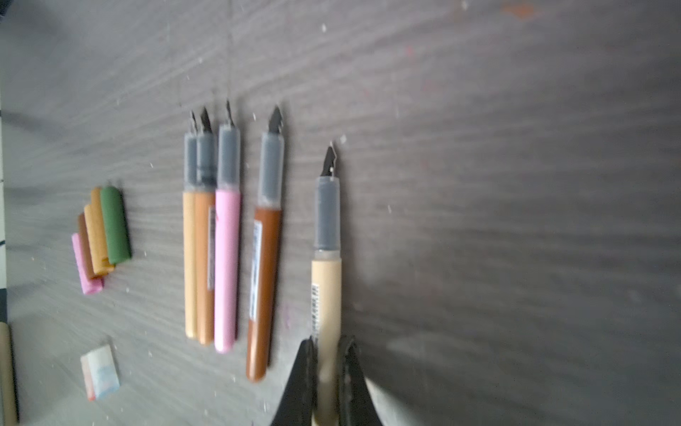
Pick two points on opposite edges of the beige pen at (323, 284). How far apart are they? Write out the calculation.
Real span: about 1.1 cm
Opposite edges: (311, 284), (340, 284)
Span in the image = 340 - 311 = 29 px
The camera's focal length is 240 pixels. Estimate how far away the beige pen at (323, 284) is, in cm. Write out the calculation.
Distance from the camera = focal length * real span / span in the image = 240 * 1.1 / 29 = 9.1 cm
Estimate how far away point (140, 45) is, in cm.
18.0
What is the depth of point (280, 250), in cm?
11.6
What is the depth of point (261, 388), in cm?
12.4
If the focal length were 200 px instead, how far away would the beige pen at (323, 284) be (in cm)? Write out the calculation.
Distance from the camera = focal length * real span / span in the image = 200 * 1.1 / 29 = 7.6 cm
